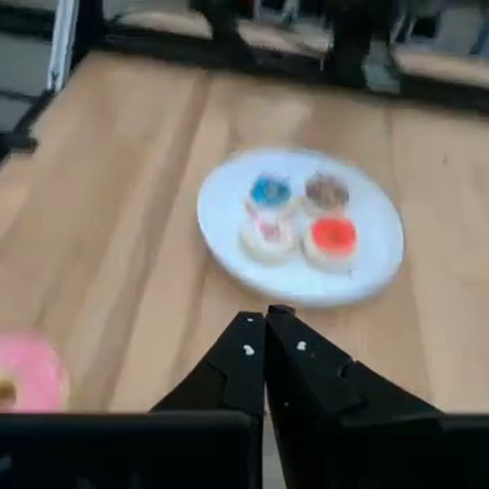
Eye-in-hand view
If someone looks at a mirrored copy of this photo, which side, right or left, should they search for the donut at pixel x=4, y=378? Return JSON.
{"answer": "right"}

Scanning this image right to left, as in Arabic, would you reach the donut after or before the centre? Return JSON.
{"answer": "after"}

